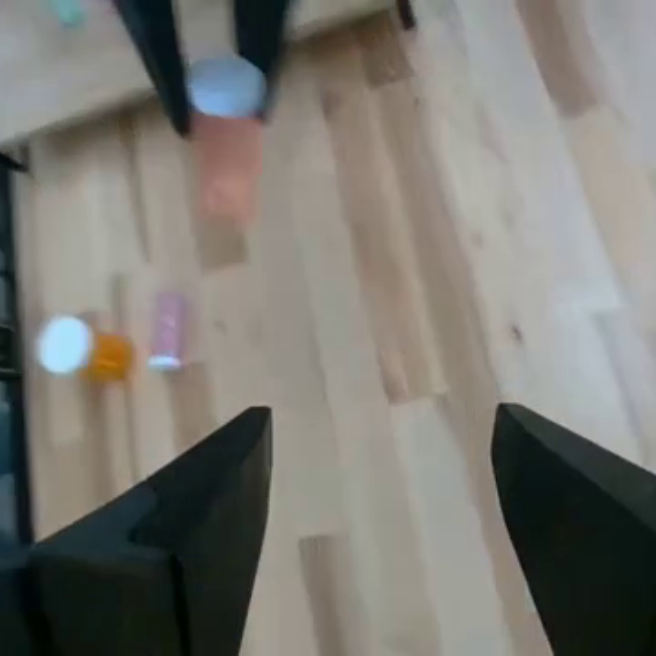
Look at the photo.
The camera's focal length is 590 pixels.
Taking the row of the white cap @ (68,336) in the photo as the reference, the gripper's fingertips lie below it.
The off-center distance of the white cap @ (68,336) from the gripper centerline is 21.0 cm left.
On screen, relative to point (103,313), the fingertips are lower.
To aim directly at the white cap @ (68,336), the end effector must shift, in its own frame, down.
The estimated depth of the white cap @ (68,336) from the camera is 44.9 cm.
